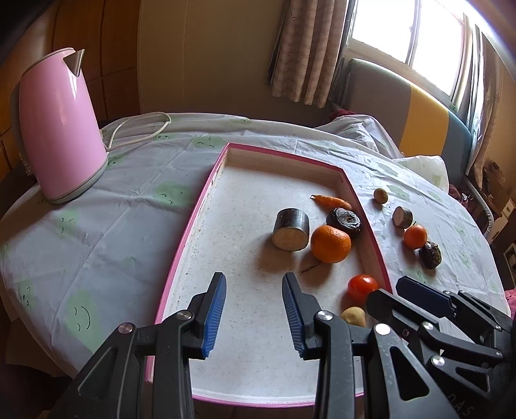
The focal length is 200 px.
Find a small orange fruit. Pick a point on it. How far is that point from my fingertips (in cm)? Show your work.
Where the fingertips would meet: pixel (253, 276), depth ~ 13.1 cm
Small orange fruit: pixel (330, 245), depth ~ 17.2 cm
Forward = object depth - fingertip depth = 17.2 - 13.1 = 4.1 cm
Right of the fingertips ~ 7.1 cm
Down from the fingertips ~ -1.6 cm
Straight-line distance = sqrt(forward**2 + right**2 + down**2) = sqrt(4.1**2 + 7.1**2 + (-1.6)**2) = 8.4 cm
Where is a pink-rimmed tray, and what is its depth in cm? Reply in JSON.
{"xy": [253, 365], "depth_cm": 11.9}
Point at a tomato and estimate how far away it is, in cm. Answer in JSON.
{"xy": [362, 284], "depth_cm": 15.4}
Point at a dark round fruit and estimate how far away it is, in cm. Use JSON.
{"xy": [341, 219], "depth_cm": 20.9}
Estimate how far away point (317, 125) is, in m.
1.078
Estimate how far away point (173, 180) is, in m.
0.252
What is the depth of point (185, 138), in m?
0.339
